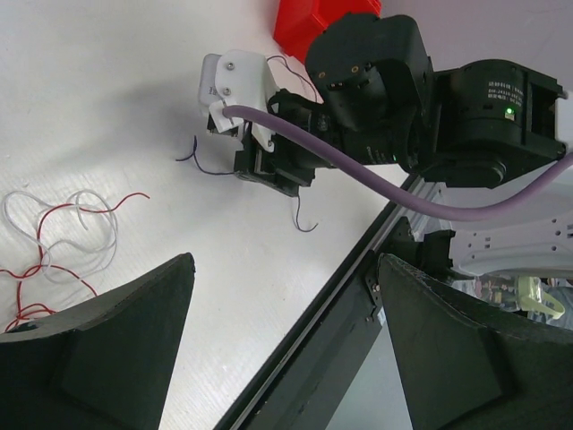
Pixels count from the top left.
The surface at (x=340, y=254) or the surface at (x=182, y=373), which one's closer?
The surface at (x=182, y=373)
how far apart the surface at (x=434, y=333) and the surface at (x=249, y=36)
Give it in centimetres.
About 44.3 centimeters
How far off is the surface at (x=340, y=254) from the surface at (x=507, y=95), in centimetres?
About 37.5 centimeters
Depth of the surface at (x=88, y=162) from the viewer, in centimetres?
About 30.0 centimeters
